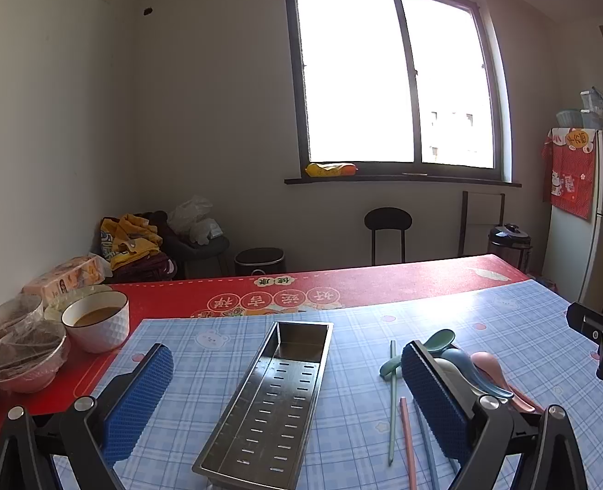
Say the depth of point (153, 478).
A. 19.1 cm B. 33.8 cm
A
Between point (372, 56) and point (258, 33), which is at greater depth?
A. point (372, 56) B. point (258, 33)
A
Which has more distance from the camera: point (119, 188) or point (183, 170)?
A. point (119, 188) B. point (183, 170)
B
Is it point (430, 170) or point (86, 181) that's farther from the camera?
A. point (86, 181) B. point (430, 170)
B
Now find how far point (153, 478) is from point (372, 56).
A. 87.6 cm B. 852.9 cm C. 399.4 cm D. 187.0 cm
D
